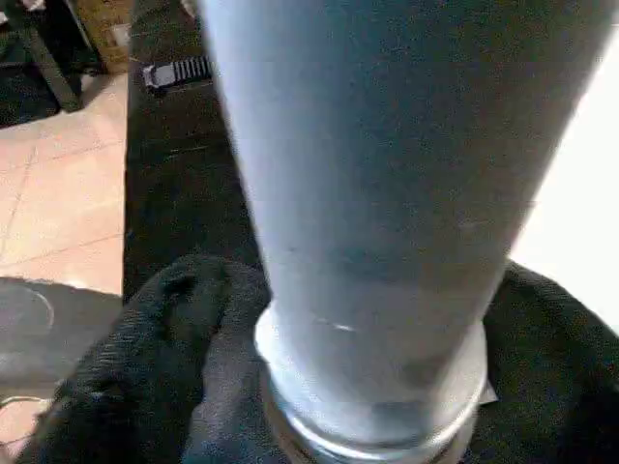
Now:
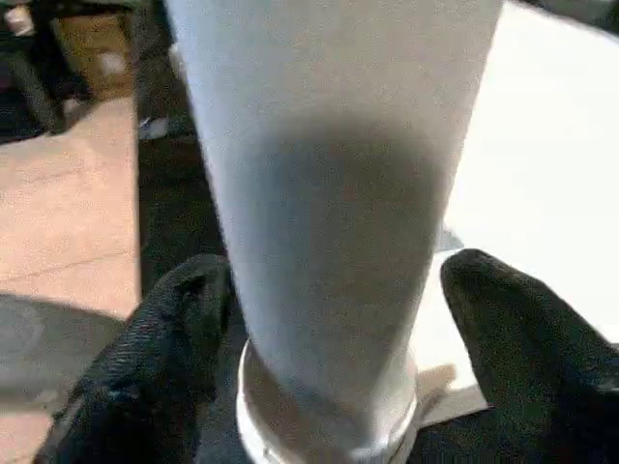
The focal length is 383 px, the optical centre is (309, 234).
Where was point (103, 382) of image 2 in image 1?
on the gripper
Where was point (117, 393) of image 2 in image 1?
on the gripper
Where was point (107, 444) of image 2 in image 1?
on the gripper
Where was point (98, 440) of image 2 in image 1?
on the gripper
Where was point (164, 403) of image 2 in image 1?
on the gripper
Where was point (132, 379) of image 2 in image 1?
on the gripper
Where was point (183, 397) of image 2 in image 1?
on the gripper
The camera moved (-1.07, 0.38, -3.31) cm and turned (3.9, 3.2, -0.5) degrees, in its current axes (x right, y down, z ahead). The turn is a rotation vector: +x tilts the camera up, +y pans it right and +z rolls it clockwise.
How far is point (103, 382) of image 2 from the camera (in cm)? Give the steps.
Match in image 1: it moves with the camera, so can't triangulate
Depth: about 5.3 cm
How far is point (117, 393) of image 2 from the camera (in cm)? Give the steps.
Match in image 1: it moves with the camera, so can't triangulate
Depth: about 5.2 cm
